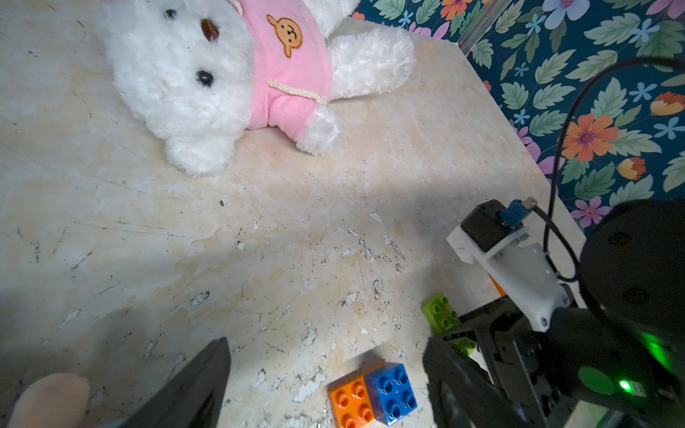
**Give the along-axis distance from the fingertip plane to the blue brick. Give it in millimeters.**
49 millimeters

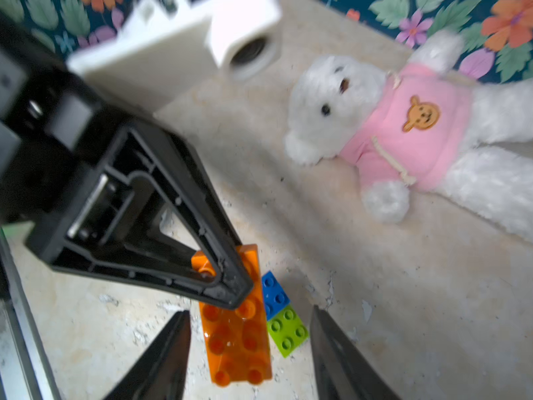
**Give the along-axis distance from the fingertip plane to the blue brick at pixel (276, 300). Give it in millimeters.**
76 millimeters

